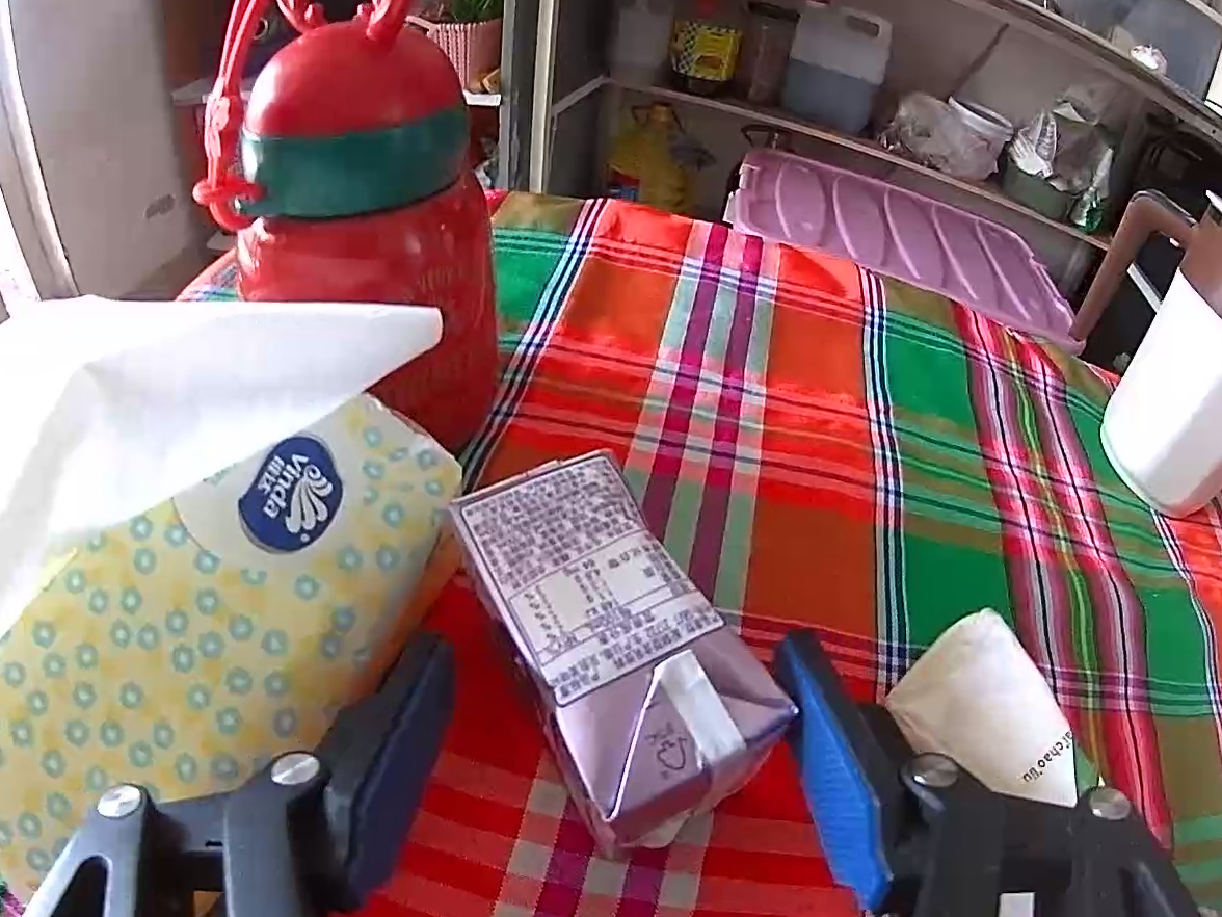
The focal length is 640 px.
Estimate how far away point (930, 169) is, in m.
0.873
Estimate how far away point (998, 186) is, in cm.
87.8
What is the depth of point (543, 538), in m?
0.117
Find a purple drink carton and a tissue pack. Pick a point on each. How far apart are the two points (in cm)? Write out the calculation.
Purple drink carton: pixel (620, 647), depth ≈ 10.2 cm
Tissue pack: pixel (183, 592), depth ≈ 10.0 cm
Offset in the image plane ≈ 8.3 cm
Depth offset = 10.2 − 10.0 = 0.2 cm
Total distance = √(offset in the image plane² + depth offset²) = √(8.3² + 0.2²) = 8.3 cm
